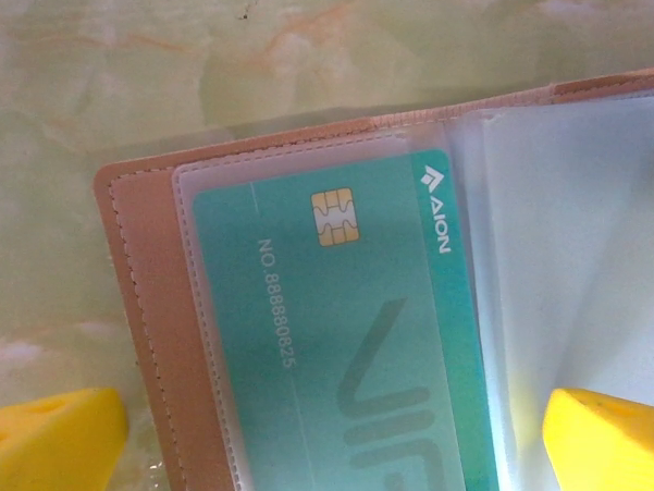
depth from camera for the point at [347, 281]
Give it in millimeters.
~89 millimeters

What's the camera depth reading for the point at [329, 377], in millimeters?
~90 millimeters

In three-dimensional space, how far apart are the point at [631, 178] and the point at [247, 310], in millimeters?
~94 millimeters

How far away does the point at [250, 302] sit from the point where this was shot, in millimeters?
~87 millimeters

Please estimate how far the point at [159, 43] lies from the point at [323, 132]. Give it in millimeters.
~41 millimeters

